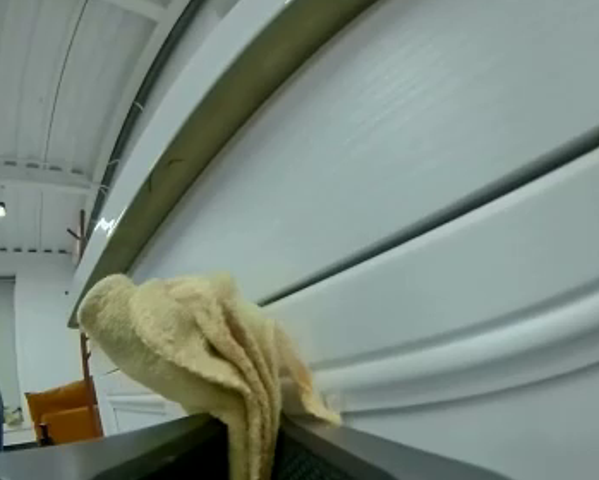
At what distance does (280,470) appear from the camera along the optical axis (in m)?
0.079

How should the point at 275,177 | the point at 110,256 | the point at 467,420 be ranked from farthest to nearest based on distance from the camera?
the point at 110,256 > the point at 275,177 > the point at 467,420

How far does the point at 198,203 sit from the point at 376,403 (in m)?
0.144

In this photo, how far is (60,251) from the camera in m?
3.173

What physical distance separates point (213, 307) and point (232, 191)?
7.7cm

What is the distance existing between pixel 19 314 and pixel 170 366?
4.515m

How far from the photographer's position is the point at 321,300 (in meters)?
0.096

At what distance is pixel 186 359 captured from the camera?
0.238ft

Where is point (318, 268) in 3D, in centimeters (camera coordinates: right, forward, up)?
(0.7, 9.9, -1.1)

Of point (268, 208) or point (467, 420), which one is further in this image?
point (268, 208)

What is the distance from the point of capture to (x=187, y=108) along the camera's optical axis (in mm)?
132

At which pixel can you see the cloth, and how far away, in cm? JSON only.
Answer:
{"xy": [198, 350], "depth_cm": 7.5}

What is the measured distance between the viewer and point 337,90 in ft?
0.339

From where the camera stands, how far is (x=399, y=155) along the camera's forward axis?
0.282ft

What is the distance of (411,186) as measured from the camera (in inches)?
3.26

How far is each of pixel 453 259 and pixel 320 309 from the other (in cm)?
4.9

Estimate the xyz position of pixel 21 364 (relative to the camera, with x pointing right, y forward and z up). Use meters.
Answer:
(-3.689, 2.002, -1.522)

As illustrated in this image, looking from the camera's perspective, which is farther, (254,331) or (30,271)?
(30,271)
